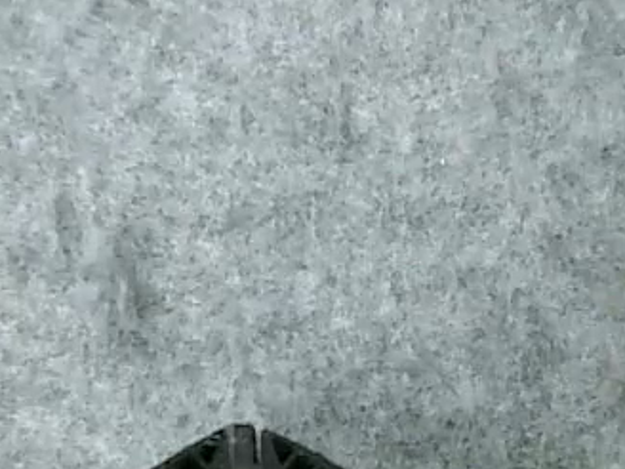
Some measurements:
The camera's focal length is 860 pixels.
Question: Could you tell me how far apart the spot at (x=612, y=265) and the spot at (x=174, y=227) really are in inches?
Answer: 3.0 in

Question: Estimate depth: the spot at (x=519, y=435). Give it in inches.
Answer: 5.7 in

Question: What distance separates the spot at (x=612, y=265) from the camera in inches?
Answer: 6.0 in

